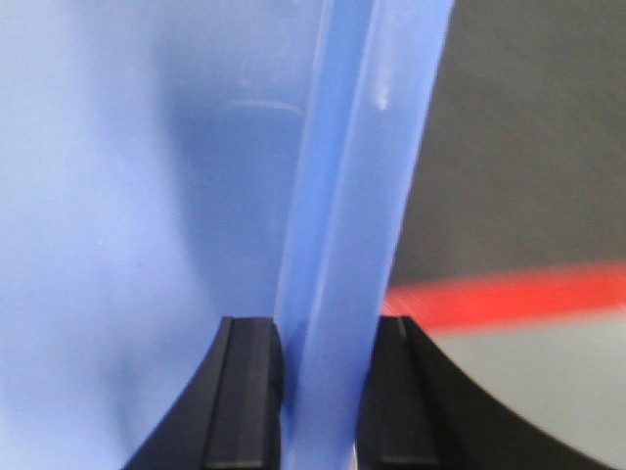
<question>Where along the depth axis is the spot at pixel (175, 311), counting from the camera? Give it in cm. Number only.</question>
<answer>16.6</answer>
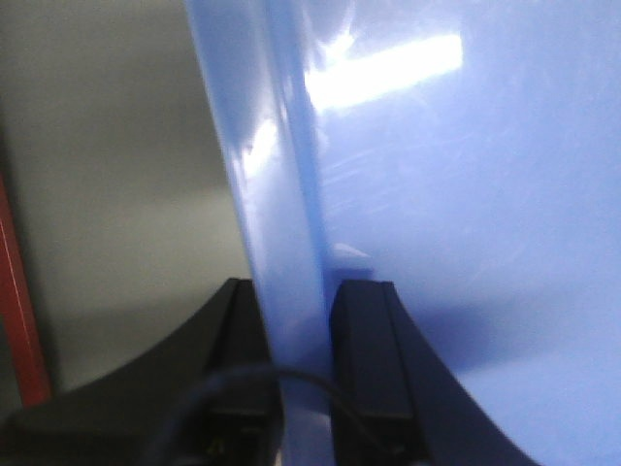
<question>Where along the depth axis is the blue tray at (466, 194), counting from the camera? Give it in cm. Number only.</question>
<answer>12.2</answer>
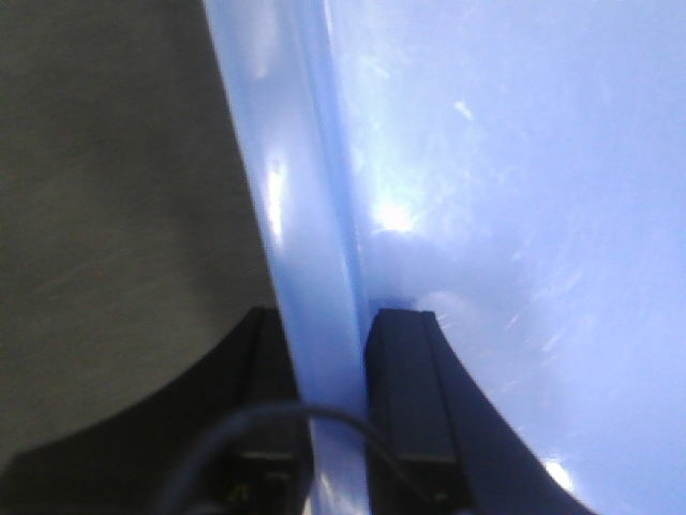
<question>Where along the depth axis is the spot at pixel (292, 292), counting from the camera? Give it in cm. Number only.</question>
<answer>9.7</answer>
